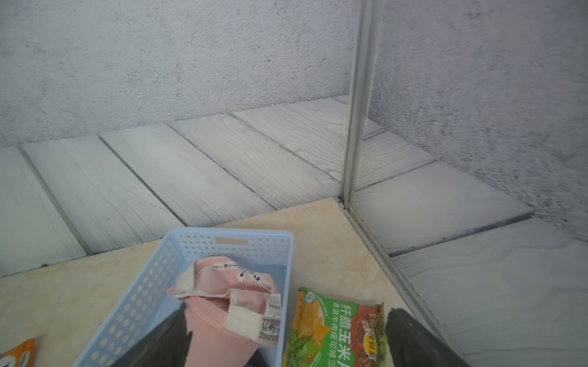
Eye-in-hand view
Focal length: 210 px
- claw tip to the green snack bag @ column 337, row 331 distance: 23.4 centimetres
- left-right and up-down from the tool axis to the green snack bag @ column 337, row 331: 6.4 centimetres to the right, then 19.4 centimetres down
